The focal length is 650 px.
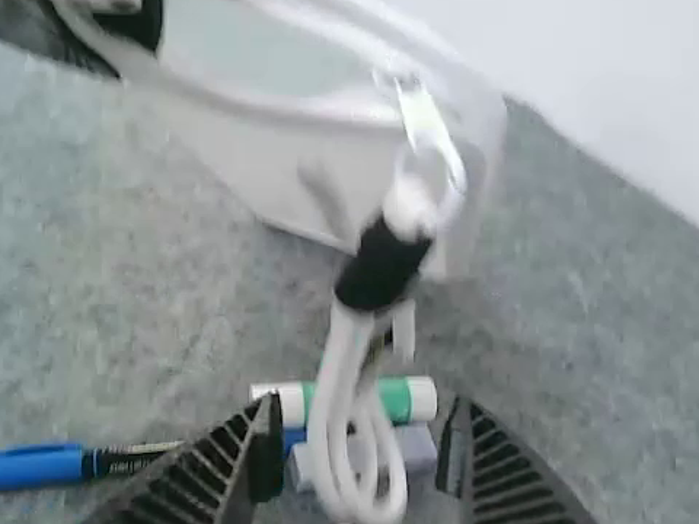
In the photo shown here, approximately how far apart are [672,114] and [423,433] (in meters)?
0.269

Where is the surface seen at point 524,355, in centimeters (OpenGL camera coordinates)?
(8.5, -4.6, -31.9)

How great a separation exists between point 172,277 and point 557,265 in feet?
0.694

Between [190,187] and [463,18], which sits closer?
[190,187]

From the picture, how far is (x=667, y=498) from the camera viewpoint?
0.929ft

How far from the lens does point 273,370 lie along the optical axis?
29.1cm

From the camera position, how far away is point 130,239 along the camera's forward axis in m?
0.327

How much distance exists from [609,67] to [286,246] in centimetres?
24.6

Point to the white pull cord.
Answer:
(358, 478)

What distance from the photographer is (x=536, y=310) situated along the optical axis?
34.5 cm

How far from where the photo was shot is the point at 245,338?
29.9cm

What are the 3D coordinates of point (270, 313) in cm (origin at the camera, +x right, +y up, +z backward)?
(-3.8, -2.5, -31.1)

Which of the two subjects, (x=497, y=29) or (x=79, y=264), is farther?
(x=497, y=29)

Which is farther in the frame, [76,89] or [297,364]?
[76,89]

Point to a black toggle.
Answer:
[379,264]

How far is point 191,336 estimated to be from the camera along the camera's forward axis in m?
0.295

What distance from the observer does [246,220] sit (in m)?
0.349

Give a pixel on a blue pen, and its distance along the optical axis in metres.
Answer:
(51, 466), 0.238 metres

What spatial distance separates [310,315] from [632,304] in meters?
0.181

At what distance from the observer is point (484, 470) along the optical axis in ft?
0.338

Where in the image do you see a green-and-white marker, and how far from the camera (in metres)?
[415,401], 0.285 metres
